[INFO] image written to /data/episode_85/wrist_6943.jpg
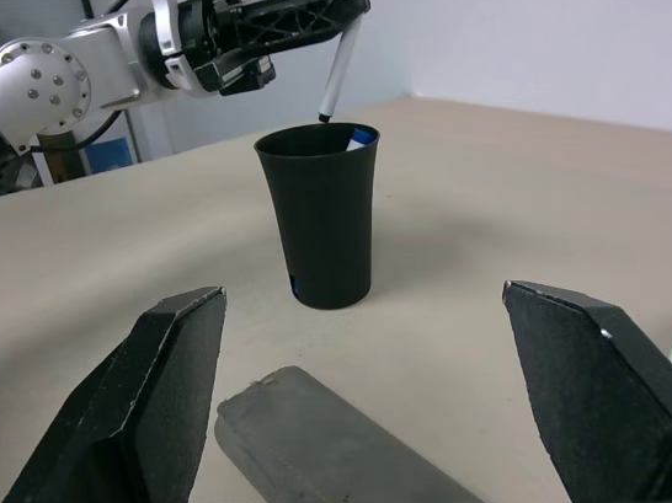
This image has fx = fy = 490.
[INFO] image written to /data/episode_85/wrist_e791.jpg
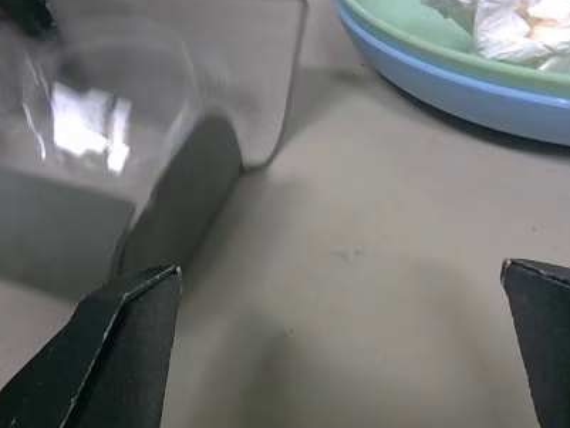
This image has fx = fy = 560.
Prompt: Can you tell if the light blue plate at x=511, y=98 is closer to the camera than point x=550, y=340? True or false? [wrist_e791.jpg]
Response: False

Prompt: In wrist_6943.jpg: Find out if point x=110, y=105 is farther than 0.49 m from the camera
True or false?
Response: False

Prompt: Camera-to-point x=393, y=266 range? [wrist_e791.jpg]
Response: 0.140 m

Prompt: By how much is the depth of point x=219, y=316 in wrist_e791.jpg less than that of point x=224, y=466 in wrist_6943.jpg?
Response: 0.097 m

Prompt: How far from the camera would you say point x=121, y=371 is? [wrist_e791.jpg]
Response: 0.072 m

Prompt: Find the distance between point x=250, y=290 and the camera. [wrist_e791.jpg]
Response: 0.137 m

